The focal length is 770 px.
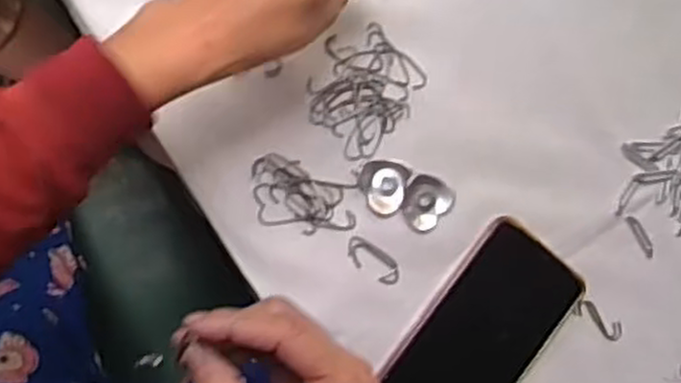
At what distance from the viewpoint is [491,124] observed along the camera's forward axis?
508mm

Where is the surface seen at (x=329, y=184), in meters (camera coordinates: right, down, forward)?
(-0.007, -0.004, 0.482)

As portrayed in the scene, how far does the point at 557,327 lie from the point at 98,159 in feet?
1.040

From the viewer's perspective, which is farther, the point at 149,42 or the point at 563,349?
the point at 563,349

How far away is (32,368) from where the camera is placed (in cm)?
62.5

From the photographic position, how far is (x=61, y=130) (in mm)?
314

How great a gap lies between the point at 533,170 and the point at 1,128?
0.333 m

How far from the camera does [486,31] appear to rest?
1.682 feet

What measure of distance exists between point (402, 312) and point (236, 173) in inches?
5.36

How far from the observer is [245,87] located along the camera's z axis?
0.479m

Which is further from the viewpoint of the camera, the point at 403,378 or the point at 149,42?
the point at 403,378

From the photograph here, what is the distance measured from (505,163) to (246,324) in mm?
254

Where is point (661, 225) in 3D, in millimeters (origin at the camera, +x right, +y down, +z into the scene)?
(218, 24, 521)

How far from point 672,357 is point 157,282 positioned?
82.0 cm

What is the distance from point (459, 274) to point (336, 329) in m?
0.088

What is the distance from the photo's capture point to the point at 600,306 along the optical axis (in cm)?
50.7

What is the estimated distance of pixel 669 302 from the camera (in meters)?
0.517

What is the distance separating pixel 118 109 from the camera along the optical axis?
1.061 ft

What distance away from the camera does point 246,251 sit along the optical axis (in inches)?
18.14

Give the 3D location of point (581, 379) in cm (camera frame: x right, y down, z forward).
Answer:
(16.1, 12.6, 50.2)
